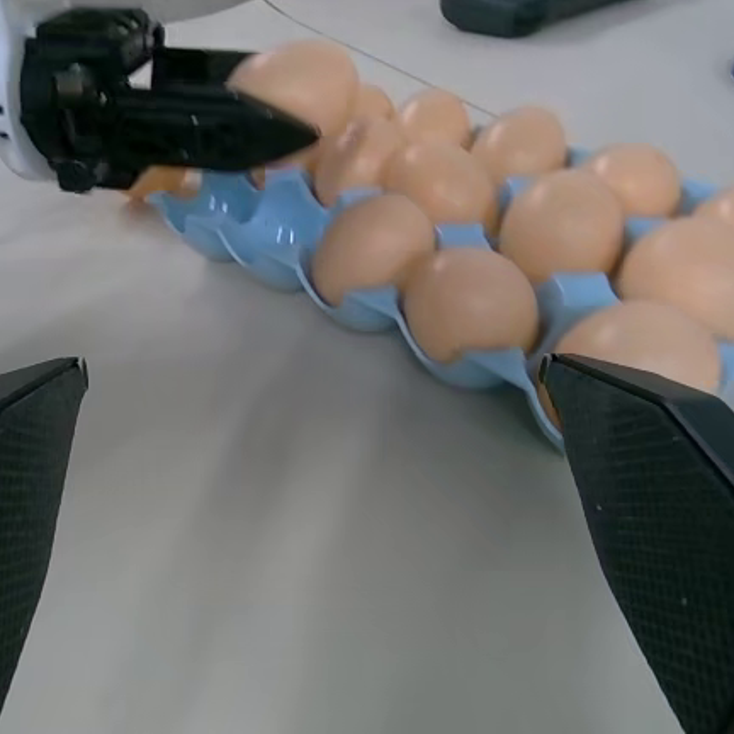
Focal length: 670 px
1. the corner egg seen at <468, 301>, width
4.0 cm
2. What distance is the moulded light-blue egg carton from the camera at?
It's about 30.0 cm away.
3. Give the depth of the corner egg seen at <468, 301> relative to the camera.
Its depth is about 20.4 cm.
